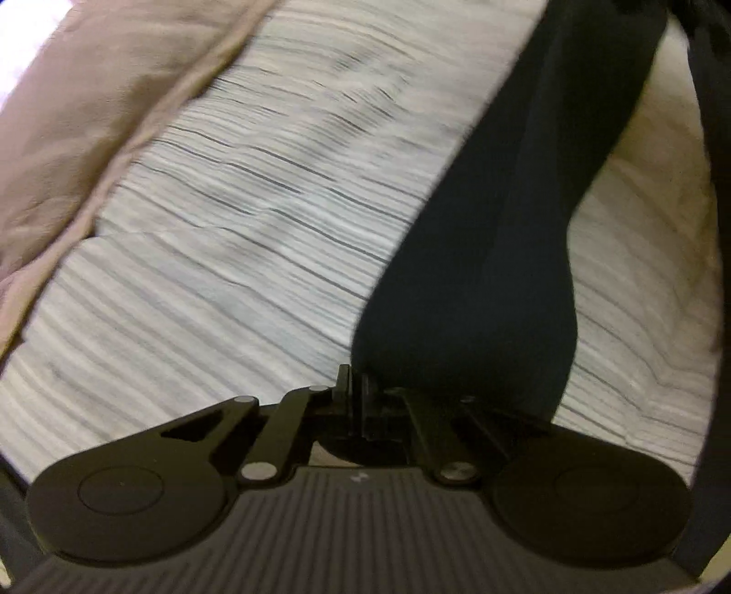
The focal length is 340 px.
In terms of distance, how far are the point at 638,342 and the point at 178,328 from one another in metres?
0.26

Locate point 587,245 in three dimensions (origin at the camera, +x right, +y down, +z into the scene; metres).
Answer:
(0.127, -0.032, 0.162)

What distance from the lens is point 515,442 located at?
6.8 centimetres

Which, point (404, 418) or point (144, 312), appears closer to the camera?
point (404, 418)

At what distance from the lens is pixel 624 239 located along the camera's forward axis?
0.16m

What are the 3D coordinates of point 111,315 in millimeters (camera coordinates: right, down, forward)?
(-145, 8, 151)

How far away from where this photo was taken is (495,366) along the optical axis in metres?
0.16

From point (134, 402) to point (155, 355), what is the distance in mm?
30

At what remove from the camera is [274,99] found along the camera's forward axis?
19.7cm

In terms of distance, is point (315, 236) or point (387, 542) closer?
point (387, 542)

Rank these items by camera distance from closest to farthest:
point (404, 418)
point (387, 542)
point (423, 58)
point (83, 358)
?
point (387, 542)
point (404, 418)
point (83, 358)
point (423, 58)

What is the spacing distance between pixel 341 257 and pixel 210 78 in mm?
201

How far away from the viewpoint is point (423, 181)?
179mm

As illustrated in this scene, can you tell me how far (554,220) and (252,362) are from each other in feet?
0.59

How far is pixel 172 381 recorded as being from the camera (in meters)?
0.15

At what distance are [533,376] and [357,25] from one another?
274 mm

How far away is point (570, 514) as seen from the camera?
43 mm

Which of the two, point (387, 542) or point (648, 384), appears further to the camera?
point (648, 384)

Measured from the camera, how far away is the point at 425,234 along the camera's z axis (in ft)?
0.57

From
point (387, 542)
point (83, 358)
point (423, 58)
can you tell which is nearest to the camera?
point (387, 542)

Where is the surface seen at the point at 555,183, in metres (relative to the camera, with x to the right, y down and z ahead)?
(0.110, -0.068, 0.166)

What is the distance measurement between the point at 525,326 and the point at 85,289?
0.25 metres

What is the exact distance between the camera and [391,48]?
7.63 inches
